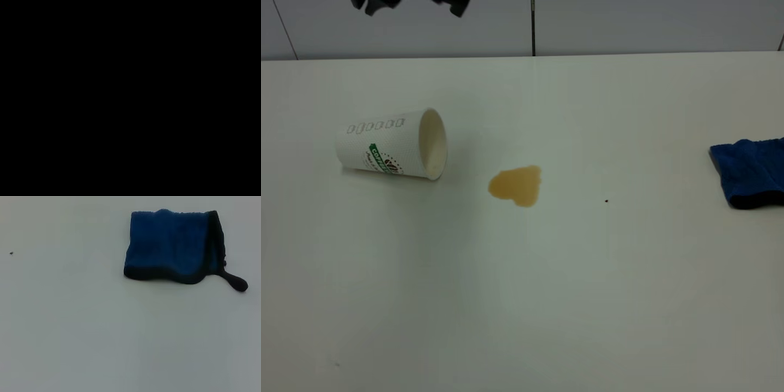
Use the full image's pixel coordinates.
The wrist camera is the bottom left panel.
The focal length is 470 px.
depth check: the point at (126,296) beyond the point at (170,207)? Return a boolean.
False
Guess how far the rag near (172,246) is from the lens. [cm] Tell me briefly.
59.1 centimeters.
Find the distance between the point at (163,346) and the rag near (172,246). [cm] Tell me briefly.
Around 13.3 centimeters.
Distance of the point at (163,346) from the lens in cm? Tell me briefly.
I'd estimate 52.8 centimeters.
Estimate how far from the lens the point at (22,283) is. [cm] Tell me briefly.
Depth: 56.7 centimeters.
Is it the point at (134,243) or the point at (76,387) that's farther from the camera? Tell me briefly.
The point at (134,243).
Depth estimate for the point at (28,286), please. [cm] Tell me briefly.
56.5 centimeters.
